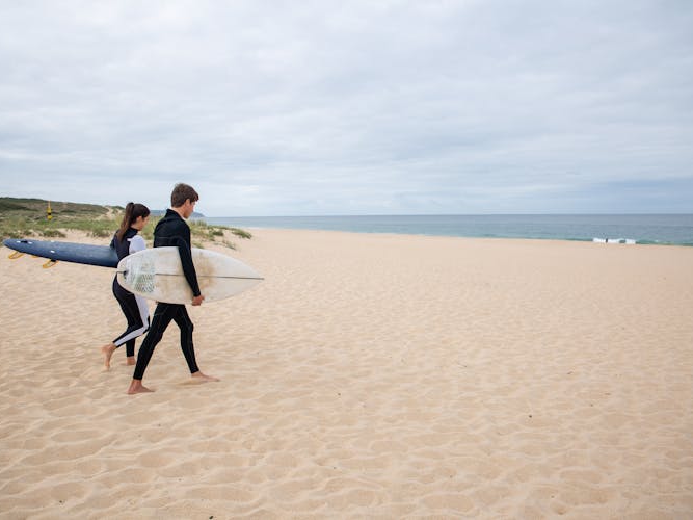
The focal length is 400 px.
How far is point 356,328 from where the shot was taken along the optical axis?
6.93 meters

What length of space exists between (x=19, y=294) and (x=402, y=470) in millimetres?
8674

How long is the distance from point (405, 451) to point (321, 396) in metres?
1.23

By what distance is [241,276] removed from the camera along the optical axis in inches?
178

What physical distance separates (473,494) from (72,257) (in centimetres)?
502

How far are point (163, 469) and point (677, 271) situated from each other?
1931 cm

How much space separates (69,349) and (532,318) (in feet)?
26.0

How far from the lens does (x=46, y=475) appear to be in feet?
8.82

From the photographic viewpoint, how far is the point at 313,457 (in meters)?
3.15

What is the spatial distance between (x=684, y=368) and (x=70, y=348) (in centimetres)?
829

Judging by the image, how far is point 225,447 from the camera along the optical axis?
3180mm

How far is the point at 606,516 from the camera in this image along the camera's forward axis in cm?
272

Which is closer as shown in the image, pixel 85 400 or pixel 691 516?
pixel 691 516

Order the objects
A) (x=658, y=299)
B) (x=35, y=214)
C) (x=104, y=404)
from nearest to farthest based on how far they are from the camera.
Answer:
(x=104, y=404) → (x=658, y=299) → (x=35, y=214)

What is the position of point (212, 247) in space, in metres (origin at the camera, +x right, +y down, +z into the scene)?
(-5.74, -0.55, 16.92)

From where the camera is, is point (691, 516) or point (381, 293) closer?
point (691, 516)

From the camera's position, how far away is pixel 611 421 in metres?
4.04

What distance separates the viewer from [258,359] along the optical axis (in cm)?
525

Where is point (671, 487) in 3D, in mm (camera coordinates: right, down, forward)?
(2428, 1699, 3080)

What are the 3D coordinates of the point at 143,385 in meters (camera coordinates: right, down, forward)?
(-2.18, 1.35, 4.23)

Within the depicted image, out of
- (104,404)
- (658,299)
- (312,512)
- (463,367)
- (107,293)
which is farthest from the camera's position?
(658,299)

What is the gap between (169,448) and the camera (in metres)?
3.10

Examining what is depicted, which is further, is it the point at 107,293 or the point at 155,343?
the point at 107,293
